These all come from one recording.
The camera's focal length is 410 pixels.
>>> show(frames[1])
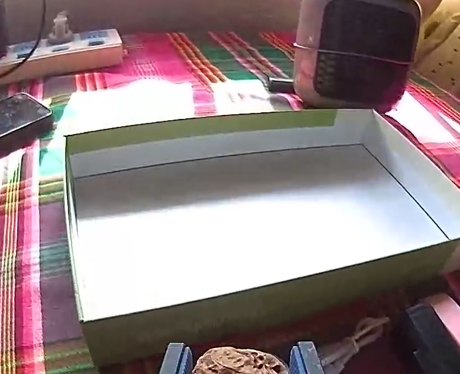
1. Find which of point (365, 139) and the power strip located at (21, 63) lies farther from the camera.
power strip located at (21, 63)
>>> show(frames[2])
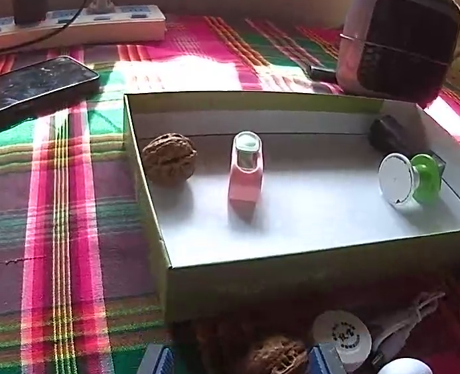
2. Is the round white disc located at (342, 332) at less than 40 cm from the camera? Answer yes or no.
yes
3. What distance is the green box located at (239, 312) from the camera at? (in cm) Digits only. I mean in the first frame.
17.1
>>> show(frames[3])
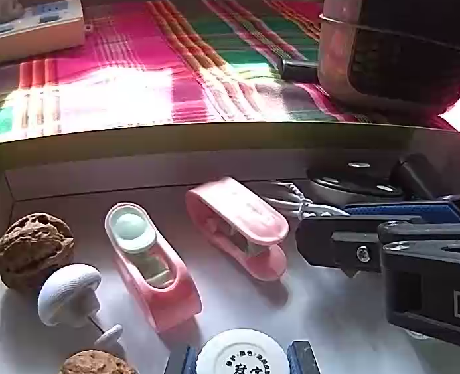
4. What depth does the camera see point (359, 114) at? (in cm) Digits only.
26.9
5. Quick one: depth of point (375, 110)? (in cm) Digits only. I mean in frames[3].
27.4
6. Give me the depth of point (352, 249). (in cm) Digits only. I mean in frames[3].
12.4
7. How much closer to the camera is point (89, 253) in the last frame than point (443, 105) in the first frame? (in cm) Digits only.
31.7
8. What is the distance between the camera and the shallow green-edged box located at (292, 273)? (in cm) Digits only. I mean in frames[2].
16.6
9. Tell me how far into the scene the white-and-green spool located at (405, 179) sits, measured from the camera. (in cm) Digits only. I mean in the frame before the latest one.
24.5
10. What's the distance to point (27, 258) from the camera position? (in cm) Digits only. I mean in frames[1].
21.0
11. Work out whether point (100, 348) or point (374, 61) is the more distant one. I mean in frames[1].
point (374, 61)
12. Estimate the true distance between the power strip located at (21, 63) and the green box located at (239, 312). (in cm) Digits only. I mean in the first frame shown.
37.5
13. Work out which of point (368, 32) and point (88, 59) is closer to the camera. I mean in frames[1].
point (368, 32)
